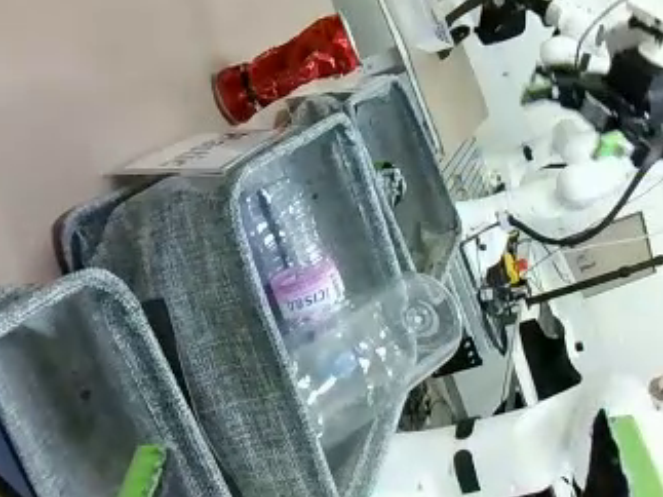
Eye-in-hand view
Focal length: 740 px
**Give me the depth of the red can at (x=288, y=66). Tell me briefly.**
61.3 centimetres, roughly.

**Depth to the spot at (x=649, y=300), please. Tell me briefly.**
Close to 292.4 centimetres.

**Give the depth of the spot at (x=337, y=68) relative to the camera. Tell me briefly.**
The depth is 61.7 centimetres.

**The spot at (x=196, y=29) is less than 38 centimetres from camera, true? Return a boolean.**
false

